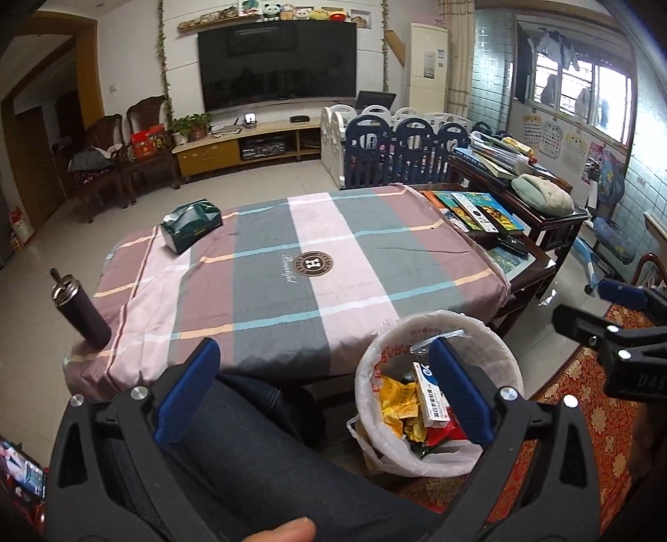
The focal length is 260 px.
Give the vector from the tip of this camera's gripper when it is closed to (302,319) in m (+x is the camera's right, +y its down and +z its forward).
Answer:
(-0.035, 0.052, 0.303)

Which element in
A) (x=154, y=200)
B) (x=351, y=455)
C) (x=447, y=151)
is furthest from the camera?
(x=154, y=200)

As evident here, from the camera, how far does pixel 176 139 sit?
79.02 inches

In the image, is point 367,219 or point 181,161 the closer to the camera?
point 367,219

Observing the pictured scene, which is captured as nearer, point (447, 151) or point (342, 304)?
point (342, 304)

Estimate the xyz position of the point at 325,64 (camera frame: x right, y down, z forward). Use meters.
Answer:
(0.031, -2.181, 2.115)

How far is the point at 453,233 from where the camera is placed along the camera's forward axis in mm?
604

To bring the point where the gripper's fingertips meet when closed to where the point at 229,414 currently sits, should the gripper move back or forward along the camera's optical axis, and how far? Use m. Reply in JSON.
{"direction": "forward", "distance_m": 0.124}

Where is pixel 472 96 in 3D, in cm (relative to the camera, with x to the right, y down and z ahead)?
(182.2, -208.9, 219.8)

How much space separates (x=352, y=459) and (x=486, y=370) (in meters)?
0.48

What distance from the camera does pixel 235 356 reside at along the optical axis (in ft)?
1.23

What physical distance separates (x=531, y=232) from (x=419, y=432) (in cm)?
71.1

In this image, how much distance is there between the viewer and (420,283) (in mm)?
489

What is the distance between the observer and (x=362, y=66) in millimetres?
2215

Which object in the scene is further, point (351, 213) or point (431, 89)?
point (431, 89)

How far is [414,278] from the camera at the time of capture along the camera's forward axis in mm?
499

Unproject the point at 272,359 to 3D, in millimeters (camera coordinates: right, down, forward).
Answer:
(-79, 143, 377)

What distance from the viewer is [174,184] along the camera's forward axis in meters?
2.17

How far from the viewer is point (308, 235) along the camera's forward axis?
2.033 feet

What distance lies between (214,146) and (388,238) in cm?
215.0

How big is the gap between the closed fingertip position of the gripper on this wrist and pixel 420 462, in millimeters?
272

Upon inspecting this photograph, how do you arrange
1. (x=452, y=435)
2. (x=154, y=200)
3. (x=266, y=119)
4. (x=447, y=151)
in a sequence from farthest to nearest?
1. (x=266, y=119)
2. (x=154, y=200)
3. (x=447, y=151)
4. (x=452, y=435)

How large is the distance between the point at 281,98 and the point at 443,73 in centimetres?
182.5

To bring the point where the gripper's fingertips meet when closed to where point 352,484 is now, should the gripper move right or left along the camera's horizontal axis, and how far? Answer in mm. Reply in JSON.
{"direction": "right", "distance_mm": 32}

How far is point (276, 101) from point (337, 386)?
8.818 ft

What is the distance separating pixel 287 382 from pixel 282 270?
9.02 inches

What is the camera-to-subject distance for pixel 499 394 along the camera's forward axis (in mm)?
64
